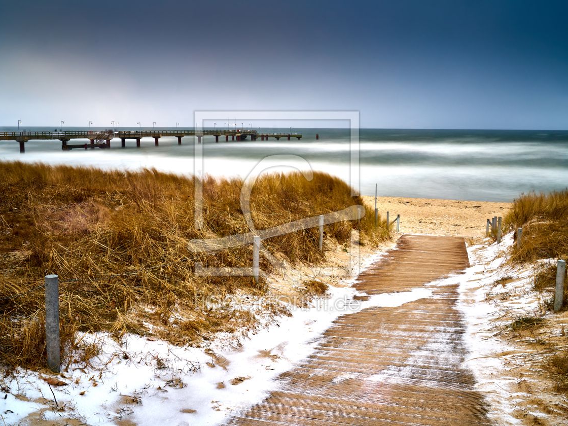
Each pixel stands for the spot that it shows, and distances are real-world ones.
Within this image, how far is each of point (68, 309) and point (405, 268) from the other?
721 cm

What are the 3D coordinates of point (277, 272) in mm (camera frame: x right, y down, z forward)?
(-126, 1170, 8015)

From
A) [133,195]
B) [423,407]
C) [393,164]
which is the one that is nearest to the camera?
[423,407]

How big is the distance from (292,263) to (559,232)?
523cm

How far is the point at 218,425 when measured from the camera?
3.62 meters

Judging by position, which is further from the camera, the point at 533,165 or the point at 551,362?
the point at 533,165

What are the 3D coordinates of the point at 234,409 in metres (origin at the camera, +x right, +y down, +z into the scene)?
(-0.47, 1.87, 3.88)

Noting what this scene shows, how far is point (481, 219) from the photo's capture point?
76.9 ft

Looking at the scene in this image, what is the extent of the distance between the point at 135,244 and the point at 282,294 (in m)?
2.65

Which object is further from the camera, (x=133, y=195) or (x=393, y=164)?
(x=393, y=164)

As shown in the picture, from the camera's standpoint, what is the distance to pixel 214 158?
139ft

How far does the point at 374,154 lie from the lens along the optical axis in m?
73.2

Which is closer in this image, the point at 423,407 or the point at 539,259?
the point at 423,407

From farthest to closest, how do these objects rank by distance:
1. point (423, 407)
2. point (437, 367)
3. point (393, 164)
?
point (393, 164), point (437, 367), point (423, 407)

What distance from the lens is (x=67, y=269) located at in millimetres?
5720

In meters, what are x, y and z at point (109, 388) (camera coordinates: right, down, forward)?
(-1.66, 1.68, 3.87)

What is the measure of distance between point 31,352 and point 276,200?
292 inches

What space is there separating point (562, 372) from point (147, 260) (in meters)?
5.54

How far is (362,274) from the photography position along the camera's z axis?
29.6 ft

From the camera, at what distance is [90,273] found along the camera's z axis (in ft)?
18.8

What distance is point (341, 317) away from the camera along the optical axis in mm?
6460

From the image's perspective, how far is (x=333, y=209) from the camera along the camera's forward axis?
12.3 meters

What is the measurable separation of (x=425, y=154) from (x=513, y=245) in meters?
70.0
